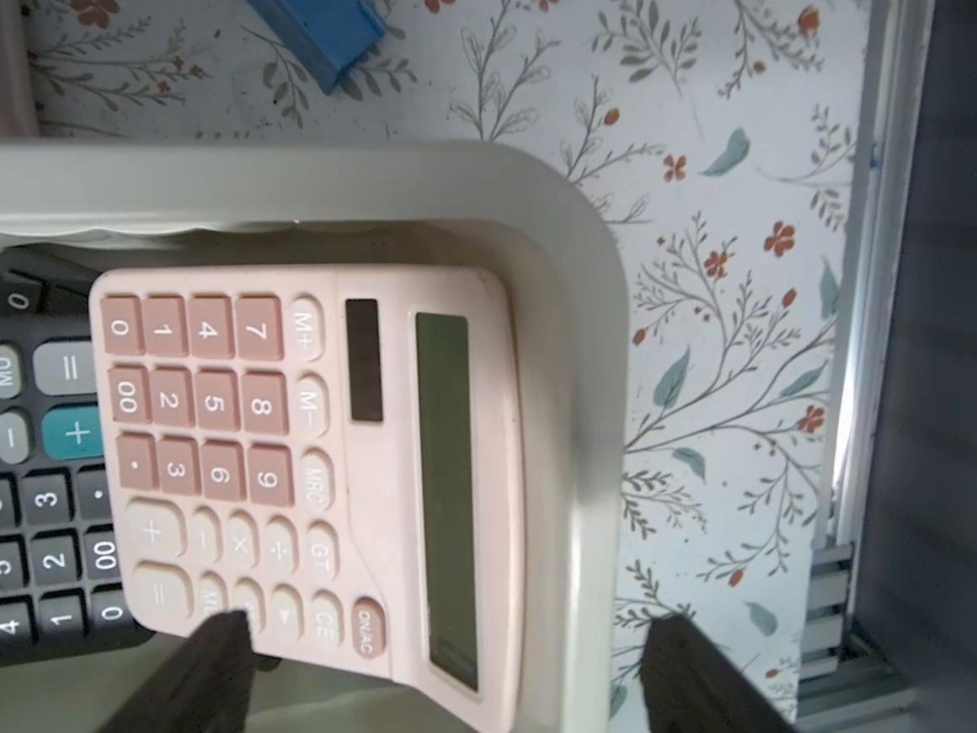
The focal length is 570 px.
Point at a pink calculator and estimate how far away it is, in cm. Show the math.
Position in the image: (312, 445)
Edge pixels: (305, 266), (309, 662)
Size in the image = sqrt((309 - 305)**2 + (662 - 266)**2) = 396 px
Actual size ~ 11.8 cm
Depth = focal length * actual size / size in the image = 570 * 11.8 / 396 = 17.0 cm
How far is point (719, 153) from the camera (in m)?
0.268
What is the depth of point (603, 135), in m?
0.255
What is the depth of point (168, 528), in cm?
18.9
